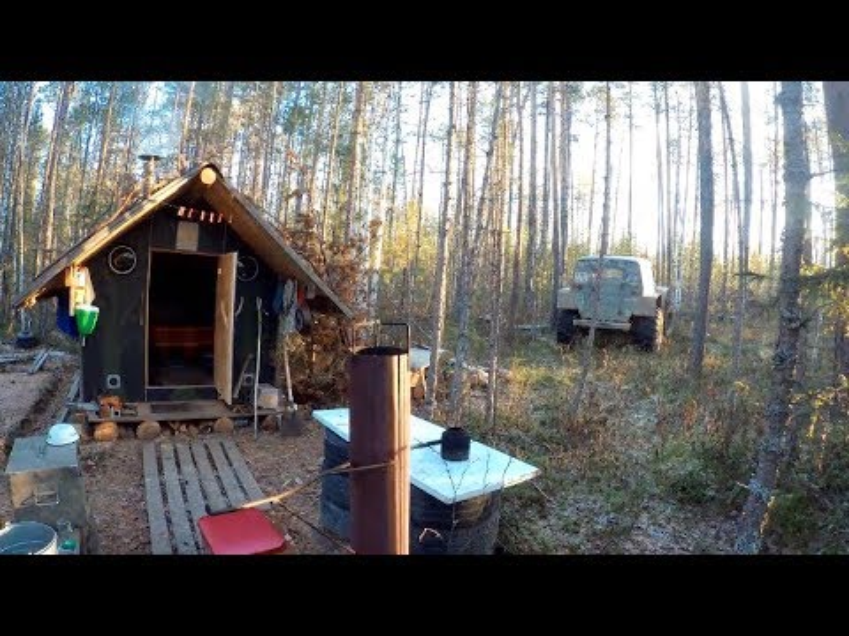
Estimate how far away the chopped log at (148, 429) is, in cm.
873.4
